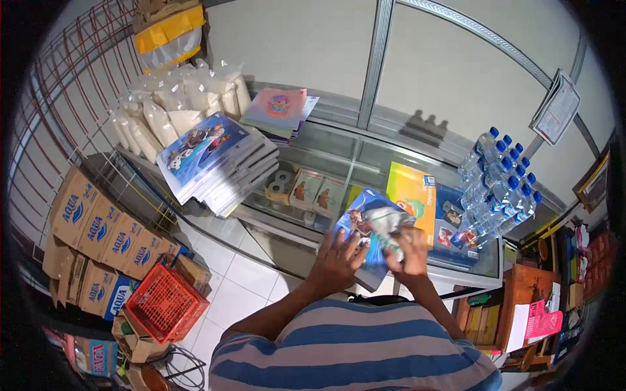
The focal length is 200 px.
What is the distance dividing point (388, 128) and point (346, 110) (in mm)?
308

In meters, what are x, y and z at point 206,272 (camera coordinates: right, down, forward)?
(-0.865, 0.680, 1.312)

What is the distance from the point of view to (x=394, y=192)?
0.65m

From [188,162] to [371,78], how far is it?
100.0 cm

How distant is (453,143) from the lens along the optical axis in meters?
1.00

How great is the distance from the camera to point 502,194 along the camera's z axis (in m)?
0.34

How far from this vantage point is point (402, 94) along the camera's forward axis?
1.03 metres

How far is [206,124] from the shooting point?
0.44m

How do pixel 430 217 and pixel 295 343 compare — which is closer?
pixel 295 343

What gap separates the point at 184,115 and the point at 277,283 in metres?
1.29

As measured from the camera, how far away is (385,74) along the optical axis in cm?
104.0

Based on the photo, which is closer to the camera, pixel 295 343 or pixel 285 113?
pixel 295 343

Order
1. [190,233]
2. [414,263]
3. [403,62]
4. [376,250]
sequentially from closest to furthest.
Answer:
[414,263]
[376,250]
[403,62]
[190,233]

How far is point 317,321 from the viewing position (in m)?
0.27

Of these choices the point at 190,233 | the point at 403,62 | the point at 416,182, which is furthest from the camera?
the point at 190,233

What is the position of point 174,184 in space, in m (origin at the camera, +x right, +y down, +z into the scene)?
(-0.287, -0.004, 0.336)

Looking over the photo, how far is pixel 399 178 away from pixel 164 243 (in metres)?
1.52

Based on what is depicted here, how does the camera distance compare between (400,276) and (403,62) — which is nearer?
(400,276)

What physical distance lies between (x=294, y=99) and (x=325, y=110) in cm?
62.2

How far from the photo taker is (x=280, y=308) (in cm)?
35.8

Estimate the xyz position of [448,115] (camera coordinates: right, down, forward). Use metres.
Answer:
(0.789, -0.421, 0.937)

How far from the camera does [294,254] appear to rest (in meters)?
1.25

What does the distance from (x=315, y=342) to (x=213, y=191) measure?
0.38 meters
